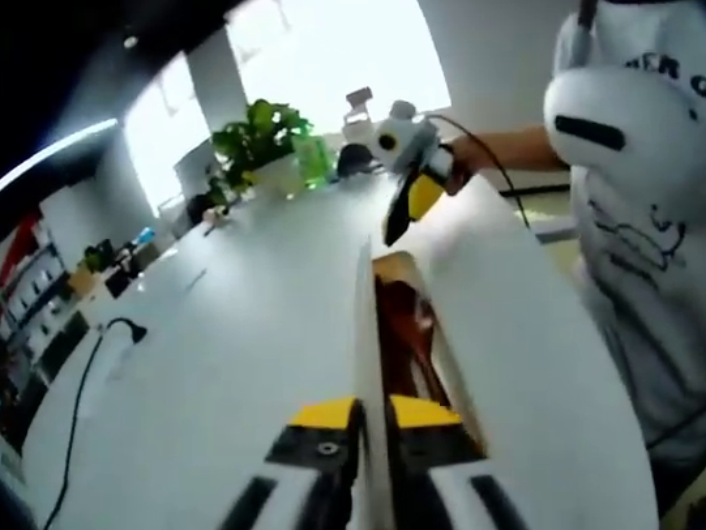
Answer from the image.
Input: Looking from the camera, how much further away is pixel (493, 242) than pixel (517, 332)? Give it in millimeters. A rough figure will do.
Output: 104
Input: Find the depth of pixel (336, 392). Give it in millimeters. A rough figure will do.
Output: 174
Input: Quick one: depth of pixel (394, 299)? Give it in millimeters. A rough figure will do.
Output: 214
